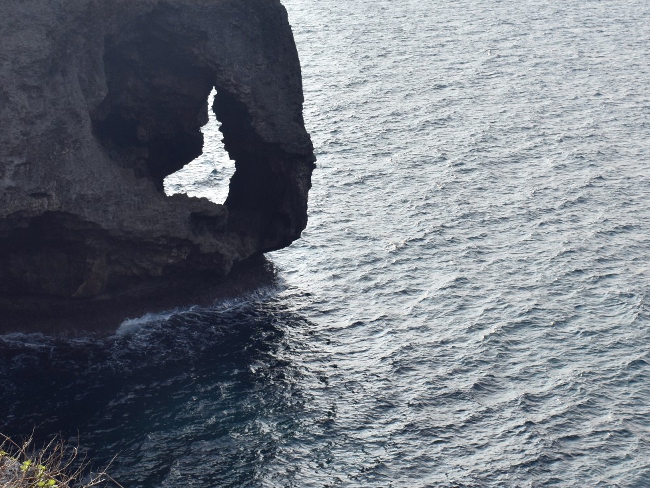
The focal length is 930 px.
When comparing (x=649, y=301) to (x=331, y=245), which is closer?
(x=649, y=301)

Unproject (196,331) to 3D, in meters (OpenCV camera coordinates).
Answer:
(-5.42, 3.63, 39.57)

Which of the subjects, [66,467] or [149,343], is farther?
[149,343]

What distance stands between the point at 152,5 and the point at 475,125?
32.0 meters

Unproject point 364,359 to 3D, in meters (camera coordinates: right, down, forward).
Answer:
(1.57, 4.51, 36.72)

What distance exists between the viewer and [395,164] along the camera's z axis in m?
59.4

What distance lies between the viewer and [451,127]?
6683 centimetres

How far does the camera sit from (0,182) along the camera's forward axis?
35537 millimetres

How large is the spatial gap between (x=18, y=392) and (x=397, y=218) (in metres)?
23.3

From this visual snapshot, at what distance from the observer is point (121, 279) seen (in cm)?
4082

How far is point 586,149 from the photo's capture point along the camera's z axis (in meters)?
60.9

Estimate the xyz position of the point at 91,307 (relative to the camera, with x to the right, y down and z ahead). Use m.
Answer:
(-10.01, 2.70, 40.32)

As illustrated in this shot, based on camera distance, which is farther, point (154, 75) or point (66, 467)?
point (154, 75)

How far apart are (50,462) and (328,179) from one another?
3240 centimetres

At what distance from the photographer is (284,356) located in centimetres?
3730

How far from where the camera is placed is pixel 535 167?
190 ft

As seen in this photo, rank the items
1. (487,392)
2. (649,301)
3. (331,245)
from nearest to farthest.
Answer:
(487,392) → (649,301) → (331,245)

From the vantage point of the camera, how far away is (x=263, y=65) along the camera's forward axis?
4257 centimetres

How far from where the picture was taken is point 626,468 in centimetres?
2951

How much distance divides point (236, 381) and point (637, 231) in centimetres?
2349

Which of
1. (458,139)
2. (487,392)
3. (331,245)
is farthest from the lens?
(458,139)

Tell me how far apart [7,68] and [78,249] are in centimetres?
800

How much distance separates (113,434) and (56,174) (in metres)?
11.2
